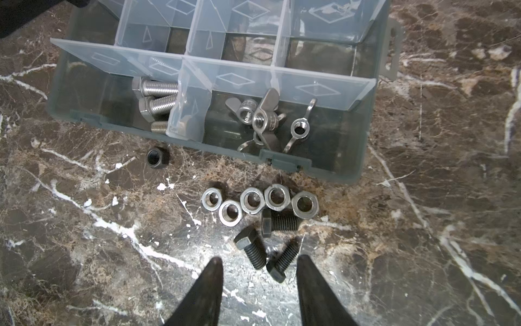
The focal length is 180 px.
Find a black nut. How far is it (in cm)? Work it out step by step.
Pixel: (158, 155)
Edges: (146, 156), (168, 160)
Apparent span = sqrt((168 - 146)^2 + (160 - 156)^2) = 22 px
Real span: about 2.4 cm
Distance from the camera = focal length * real span / apparent span = 180 * 2.4 / 22 = 19.6 cm
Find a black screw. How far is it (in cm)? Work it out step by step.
Pixel: (275, 267)
Edges: (271, 276), (299, 249)
Apparent span = sqrt((299 - 271)^2 + (276 - 249)^2) = 39 px
Real span: about 3.3 cm
Distance from the camera = focal length * real span / apparent span = 180 * 3.3 / 39 = 15.2 cm
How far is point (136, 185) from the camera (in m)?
0.213
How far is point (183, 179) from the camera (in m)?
0.204
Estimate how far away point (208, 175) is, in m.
0.199
